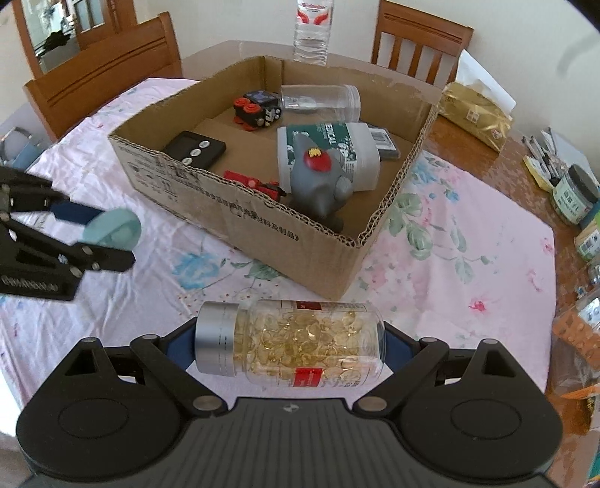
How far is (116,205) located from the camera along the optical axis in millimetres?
258

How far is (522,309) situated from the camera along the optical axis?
7.98 inches

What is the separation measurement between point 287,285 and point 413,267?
0.11 m

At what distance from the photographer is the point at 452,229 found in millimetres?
250

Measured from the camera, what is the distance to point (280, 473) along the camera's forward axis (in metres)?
0.04

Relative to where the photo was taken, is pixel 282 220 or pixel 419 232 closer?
pixel 282 220

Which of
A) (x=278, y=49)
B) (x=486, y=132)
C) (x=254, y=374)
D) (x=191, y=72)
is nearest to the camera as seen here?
(x=254, y=374)

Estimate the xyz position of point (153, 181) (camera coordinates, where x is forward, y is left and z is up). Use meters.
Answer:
(0.220, 0.122, 0.067)

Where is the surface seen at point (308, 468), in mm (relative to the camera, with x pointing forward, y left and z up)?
(38, -3, -36)

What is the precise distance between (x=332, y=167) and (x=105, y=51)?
638mm

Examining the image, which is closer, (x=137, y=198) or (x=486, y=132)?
(x=137, y=198)

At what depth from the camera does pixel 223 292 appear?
0.21 m

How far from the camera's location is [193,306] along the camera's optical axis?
206 mm

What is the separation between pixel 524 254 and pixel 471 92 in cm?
28.3

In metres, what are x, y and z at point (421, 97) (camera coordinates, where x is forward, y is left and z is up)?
(0.415, -0.242, 0.296)

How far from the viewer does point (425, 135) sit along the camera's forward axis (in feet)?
0.71

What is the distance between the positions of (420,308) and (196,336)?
0.572ft

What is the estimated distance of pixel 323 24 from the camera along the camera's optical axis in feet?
1.14

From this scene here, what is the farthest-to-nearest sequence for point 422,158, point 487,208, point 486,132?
point 486,132 > point 422,158 > point 487,208

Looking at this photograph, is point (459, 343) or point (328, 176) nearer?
point (328, 176)

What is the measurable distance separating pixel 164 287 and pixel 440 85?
1.22 meters

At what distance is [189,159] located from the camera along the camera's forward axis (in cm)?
25.9

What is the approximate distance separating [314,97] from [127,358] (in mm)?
301
